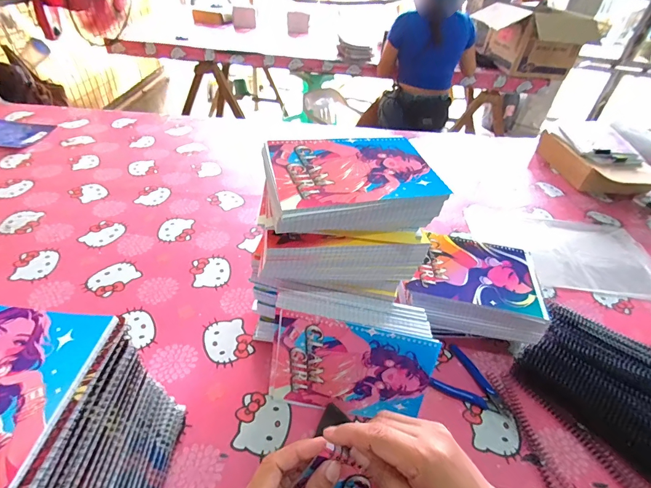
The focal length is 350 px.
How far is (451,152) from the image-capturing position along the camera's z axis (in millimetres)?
1442

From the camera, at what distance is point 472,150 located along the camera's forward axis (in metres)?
1.426

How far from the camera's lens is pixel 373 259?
0.439 m

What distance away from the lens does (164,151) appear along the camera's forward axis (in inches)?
39.81

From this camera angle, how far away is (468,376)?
549mm

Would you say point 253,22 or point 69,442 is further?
point 253,22

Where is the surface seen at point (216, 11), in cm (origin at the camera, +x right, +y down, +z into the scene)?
(-72.4, -155.3, 236.2)

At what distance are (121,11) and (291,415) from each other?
178.3cm

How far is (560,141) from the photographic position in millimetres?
1095

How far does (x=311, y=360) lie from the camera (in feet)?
1.544

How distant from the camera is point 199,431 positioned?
46.4cm

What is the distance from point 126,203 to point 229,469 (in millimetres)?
630

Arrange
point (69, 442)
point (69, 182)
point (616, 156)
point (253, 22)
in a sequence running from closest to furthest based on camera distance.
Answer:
point (69, 442)
point (69, 182)
point (616, 156)
point (253, 22)

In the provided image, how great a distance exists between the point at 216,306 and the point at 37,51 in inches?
63.96

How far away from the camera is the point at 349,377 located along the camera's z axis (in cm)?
47.1

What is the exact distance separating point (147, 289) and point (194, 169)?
0.424 m

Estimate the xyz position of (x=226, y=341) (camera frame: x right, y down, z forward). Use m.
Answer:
(-0.158, 0.156, 0.568)

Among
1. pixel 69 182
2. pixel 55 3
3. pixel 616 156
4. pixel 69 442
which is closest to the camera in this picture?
pixel 69 442

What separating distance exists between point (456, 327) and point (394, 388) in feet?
0.507

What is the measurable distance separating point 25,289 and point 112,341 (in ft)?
1.493

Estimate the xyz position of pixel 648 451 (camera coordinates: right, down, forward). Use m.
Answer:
(0.425, 0.273, 0.467)

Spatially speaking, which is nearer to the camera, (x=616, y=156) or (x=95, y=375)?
(x=95, y=375)

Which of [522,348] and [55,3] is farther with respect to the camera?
[55,3]
